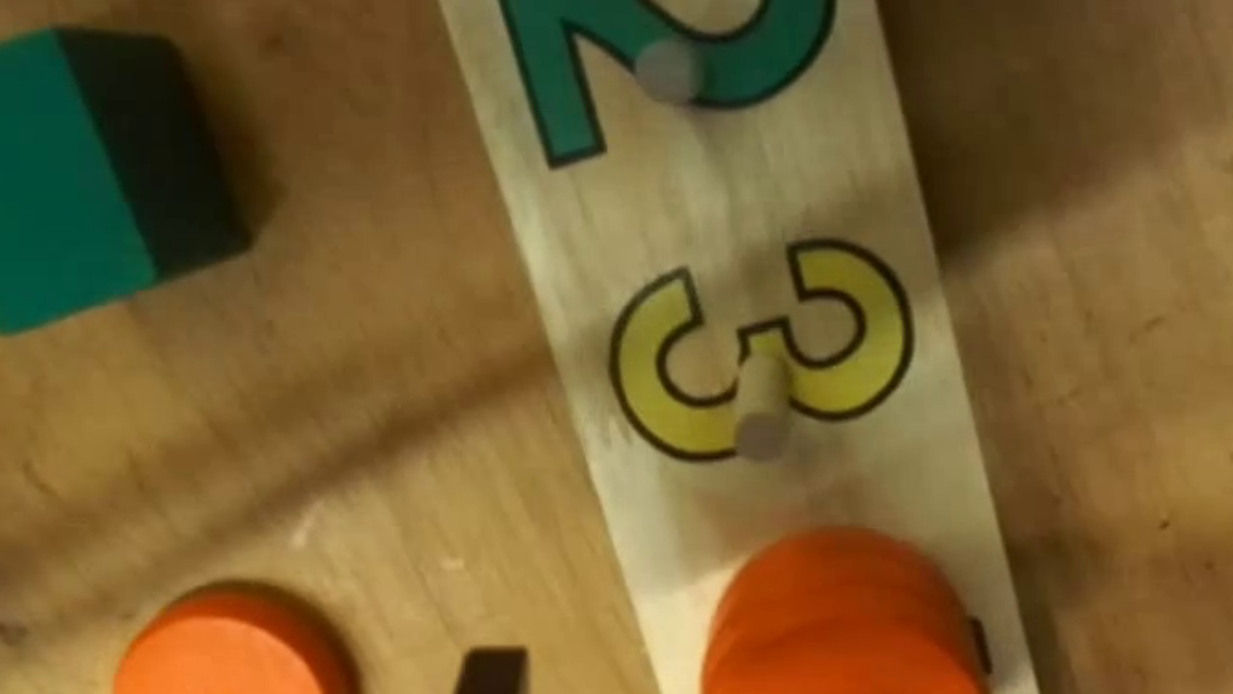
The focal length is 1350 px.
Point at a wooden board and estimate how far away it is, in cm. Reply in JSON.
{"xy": [722, 232], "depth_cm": 17.9}
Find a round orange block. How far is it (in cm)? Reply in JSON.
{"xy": [232, 680], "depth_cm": 20.8}
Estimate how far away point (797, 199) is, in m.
0.18
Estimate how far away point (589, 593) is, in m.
0.21
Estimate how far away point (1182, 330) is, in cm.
18.8
